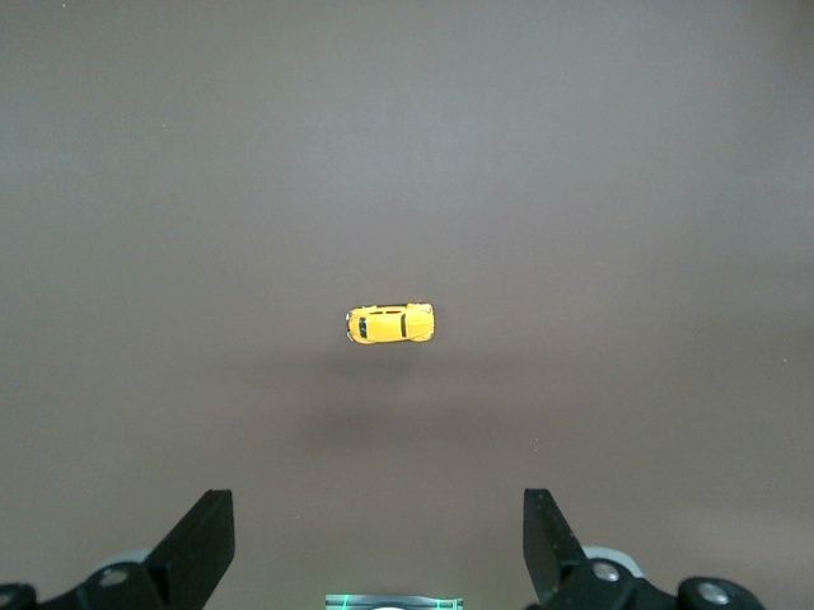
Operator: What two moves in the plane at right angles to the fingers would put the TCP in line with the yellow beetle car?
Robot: Needs 3.7 centimetres to the left and 0.7 centimetres up to point at the yellow beetle car.
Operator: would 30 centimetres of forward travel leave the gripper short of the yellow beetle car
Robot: Yes
